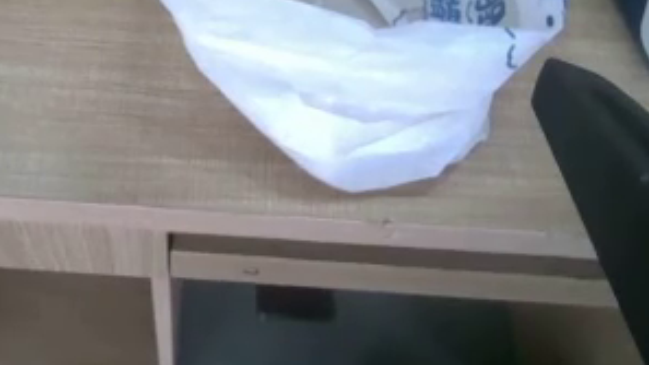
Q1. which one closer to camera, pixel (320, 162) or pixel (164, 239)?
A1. That's pixel (320, 162).

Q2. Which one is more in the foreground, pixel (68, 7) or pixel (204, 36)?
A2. Pixel (204, 36) is nearer.

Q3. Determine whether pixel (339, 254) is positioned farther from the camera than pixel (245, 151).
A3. Yes.

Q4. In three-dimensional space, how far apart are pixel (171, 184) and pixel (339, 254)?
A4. Around 132 millimeters.

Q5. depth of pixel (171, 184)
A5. 376 millimeters or so.

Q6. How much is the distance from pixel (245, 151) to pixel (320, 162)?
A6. My estimate is 46 millimeters.

